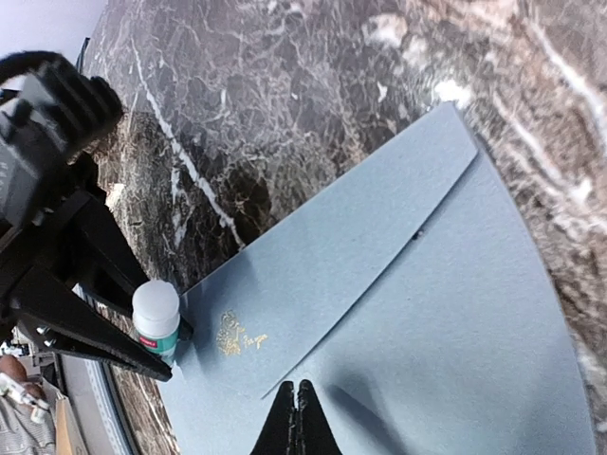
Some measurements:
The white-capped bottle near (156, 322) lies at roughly 10.8 cm from the camera.
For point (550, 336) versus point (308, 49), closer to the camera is point (550, 336).
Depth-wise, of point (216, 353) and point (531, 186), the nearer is point (531, 186).
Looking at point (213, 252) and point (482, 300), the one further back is point (213, 252).
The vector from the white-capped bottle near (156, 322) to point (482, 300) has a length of 10.5 cm.
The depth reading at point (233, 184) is 13.4 cm.
